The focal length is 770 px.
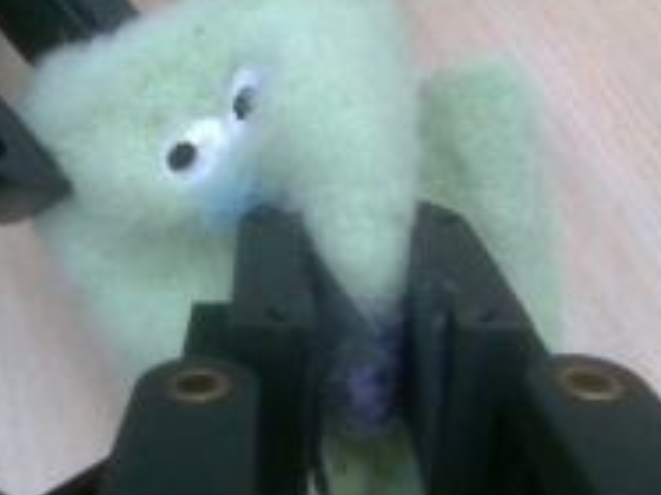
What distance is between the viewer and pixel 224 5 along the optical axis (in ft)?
0.310

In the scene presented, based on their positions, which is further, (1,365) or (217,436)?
(1,365)

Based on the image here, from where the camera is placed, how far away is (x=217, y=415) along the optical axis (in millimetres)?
63

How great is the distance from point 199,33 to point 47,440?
8.9cm

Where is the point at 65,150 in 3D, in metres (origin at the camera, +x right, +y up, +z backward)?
(-0.034, 0.013, -0.096)

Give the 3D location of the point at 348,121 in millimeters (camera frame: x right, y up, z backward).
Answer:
(2, 14, -84)

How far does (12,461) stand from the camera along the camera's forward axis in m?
0.143

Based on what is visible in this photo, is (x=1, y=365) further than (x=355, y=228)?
Yes

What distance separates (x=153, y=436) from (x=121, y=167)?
4.4cm

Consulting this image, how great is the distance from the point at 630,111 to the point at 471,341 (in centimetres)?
10.9

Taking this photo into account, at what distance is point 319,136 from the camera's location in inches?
3.32

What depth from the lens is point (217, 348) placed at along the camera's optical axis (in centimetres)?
7.7

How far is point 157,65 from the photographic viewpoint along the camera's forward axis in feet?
0.314

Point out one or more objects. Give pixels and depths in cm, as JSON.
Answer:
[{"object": "toy", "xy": [305, 104], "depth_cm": 8.5}]

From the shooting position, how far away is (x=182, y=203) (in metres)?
0.093

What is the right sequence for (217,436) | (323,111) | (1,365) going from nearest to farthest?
(217,436) → (323,111) → (1,365)

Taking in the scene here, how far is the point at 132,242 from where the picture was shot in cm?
9.5
